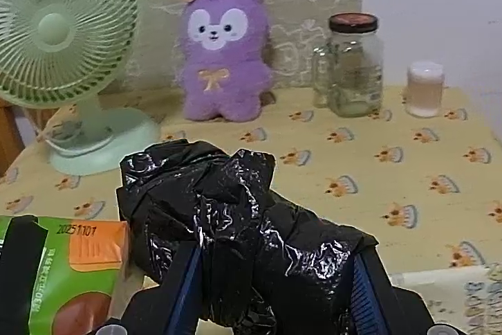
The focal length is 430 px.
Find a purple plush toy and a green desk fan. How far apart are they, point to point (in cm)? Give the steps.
Purple plush toy: pixel (223, 77), depth: about 59.5 cm
Green desk fan: pixel (50, 8), depth: about 38.8 cm
Offset in the image plane: about 17.0 cm
Depth offset = 59.5 - 38.8 = 20.7 cm
Total distance = sqrt(offset in the image plane^2 + depth offset^2) = sqrt(17.0^2 + 20.7^2) = 26.8 cm
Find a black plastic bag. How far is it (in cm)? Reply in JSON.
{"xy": [277, 264], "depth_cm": 10.7}
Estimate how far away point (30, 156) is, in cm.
58.0
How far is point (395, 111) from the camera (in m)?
0.622
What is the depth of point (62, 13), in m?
0.393
